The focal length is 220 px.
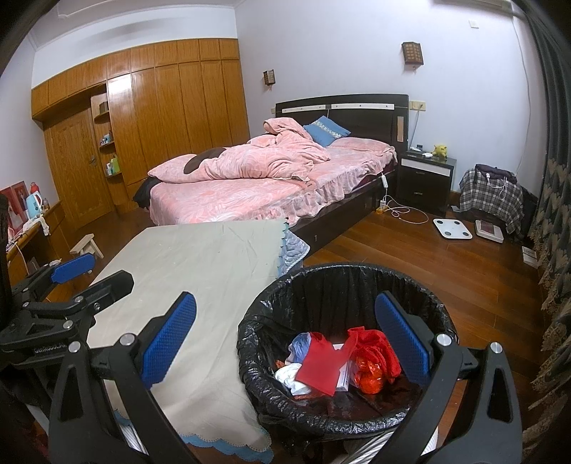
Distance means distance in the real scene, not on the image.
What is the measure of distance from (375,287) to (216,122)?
11.921 feet

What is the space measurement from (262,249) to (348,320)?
272mm

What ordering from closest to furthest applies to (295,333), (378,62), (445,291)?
1. (295,333)
2. (445,291)
3. (378,62)

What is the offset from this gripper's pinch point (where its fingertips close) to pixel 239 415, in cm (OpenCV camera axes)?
(-6.3, 20.5, 8.2)

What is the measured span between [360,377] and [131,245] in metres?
0.804

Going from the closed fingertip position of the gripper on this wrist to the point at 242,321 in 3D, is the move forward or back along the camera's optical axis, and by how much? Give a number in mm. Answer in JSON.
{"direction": "forward", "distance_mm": 192}

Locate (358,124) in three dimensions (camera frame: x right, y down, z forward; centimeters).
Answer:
(77.2, -118.5, 205.8)

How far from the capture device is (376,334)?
0.360 m

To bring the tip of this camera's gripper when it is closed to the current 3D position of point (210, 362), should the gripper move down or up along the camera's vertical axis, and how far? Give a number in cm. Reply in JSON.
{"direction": "down", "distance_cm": 16.5}

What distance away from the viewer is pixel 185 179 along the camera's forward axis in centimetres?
144.6

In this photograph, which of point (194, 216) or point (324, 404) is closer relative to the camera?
point (324, 404)

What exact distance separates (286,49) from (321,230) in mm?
2727

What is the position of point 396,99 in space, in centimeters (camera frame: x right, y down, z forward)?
(107.7, -132.7, 164.4)

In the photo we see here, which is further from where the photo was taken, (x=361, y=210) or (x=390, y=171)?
(x=390, y=171)

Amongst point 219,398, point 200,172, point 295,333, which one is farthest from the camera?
point 200,172

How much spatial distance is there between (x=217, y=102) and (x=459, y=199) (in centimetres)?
359.9

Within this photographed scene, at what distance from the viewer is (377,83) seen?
1.717 meters

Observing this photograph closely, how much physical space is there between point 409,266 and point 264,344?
1099mm

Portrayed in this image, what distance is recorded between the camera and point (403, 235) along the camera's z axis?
139.1 cm

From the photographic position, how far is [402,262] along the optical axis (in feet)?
3.823

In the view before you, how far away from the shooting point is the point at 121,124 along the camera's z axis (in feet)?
6.974

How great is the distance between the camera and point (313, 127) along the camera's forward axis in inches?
86.48

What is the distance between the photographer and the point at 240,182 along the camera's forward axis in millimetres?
1260

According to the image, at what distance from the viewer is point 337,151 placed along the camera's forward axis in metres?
1.763

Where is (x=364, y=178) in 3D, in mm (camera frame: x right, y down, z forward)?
(588, -417, 1541)

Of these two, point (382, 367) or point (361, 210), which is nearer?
point (382, 367)

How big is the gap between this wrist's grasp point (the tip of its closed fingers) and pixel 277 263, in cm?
39.6
